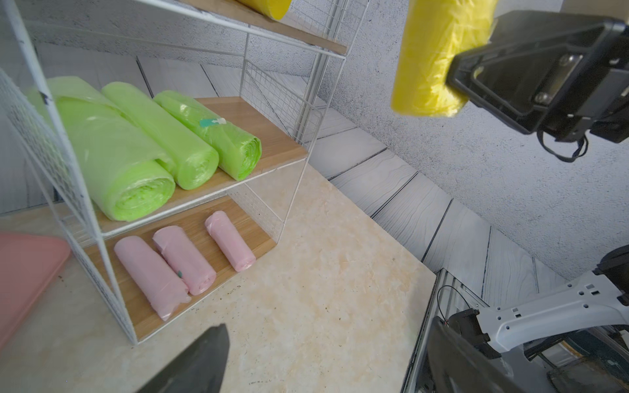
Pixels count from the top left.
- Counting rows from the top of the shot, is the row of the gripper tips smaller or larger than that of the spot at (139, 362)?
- Smaller
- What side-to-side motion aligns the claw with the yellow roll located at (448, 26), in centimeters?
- 7.6 cm to the right
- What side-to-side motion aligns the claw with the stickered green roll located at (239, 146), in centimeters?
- 9.5 cm to the left
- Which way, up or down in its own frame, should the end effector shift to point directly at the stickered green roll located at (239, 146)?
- Up
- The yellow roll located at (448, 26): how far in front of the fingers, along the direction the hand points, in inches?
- 4.0 in
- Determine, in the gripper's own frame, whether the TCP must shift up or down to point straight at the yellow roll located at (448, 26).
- Up
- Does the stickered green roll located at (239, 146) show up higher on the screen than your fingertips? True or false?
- True
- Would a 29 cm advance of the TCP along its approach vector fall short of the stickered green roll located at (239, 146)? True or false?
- False
